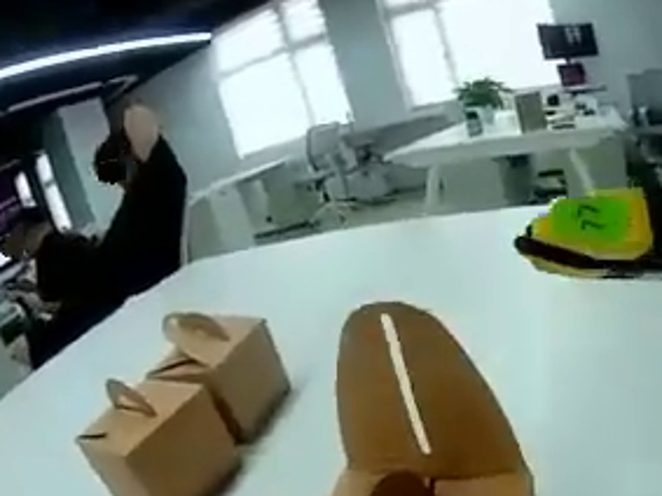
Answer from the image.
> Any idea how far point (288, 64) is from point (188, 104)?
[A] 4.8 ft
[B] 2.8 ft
A
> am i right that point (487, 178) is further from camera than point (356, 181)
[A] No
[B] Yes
A
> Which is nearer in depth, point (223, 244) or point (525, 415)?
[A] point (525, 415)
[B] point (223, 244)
A
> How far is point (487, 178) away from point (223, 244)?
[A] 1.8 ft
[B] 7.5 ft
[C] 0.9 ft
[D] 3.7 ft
B
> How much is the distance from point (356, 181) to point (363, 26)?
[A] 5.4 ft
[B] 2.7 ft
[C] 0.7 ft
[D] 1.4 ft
A
